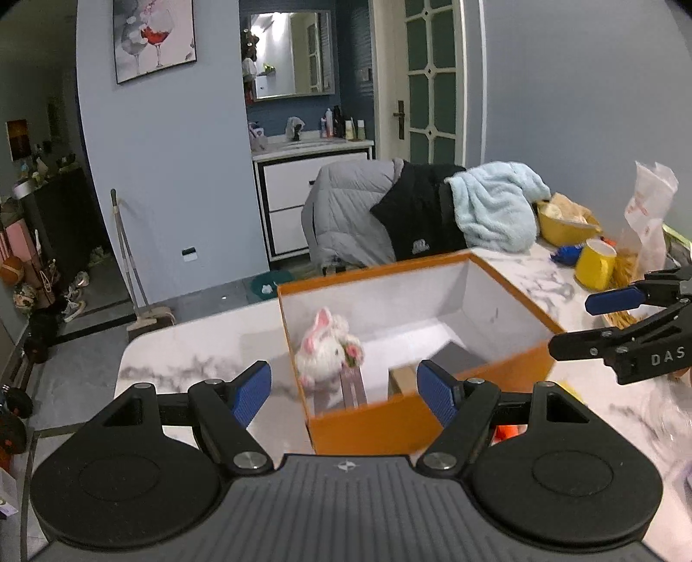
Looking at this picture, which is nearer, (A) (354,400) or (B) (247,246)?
(A) (354,400)

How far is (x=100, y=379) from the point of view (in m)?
1.317

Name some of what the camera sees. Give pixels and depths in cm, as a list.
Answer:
- counter (194, 350): 47.5 cm
- box (497, 306): 42.2 cm
- rabbit (326, 350): 34.6 cm

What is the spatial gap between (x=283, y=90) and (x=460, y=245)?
6.161 feet

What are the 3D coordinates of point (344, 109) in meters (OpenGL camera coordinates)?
(-0.012, 1.332, -2.137)

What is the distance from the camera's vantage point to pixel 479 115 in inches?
43.04

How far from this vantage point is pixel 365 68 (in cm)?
171.6

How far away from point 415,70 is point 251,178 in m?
1.119

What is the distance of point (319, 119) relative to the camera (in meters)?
2.172

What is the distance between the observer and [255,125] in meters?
1.965

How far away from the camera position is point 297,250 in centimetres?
208.0

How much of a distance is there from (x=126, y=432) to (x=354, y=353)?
0.344 meters

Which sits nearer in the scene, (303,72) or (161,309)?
(161,309)

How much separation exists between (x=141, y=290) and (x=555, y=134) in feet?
6.775

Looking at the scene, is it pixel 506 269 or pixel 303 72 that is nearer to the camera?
pixel 506 269

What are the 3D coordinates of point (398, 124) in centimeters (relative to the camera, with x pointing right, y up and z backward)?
(32.4, 101.6, -179.8)

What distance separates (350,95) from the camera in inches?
78.25

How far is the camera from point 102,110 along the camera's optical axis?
1.109 meters
